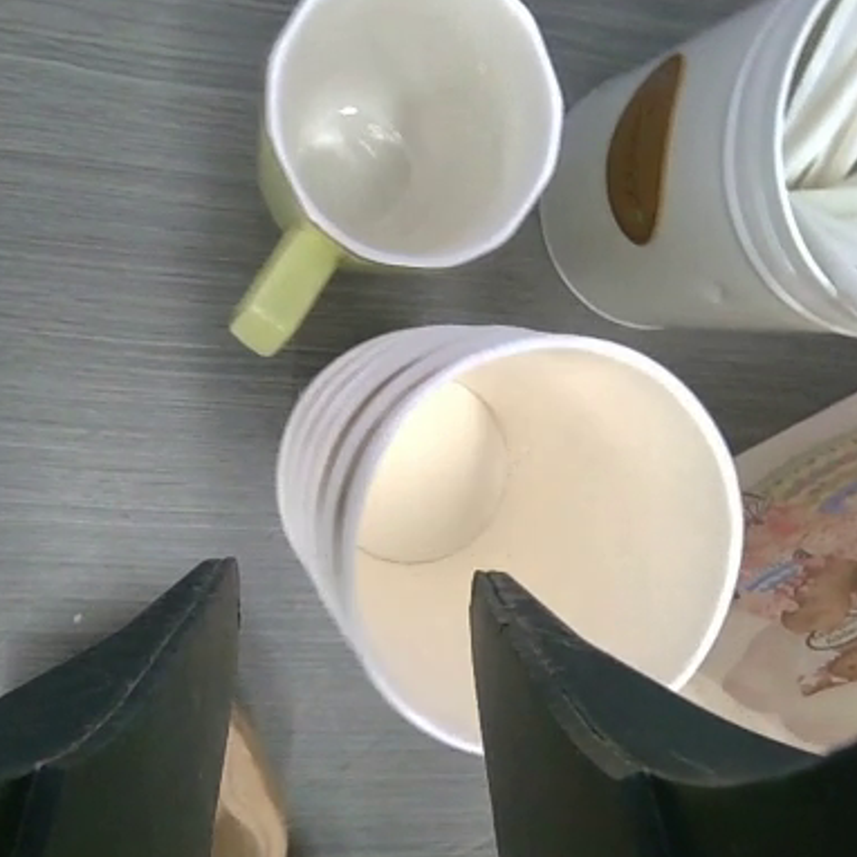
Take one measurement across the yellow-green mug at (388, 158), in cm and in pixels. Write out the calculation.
Real size ≈ 8.0 cm
Edge pixels: (261, 141), (546, 181)
Size in the image = sqrt((546 - 261)^2 + (181 - 141)^2) = 288 px
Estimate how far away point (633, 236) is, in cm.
29.5
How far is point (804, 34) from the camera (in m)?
0.213
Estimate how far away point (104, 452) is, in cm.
34.8
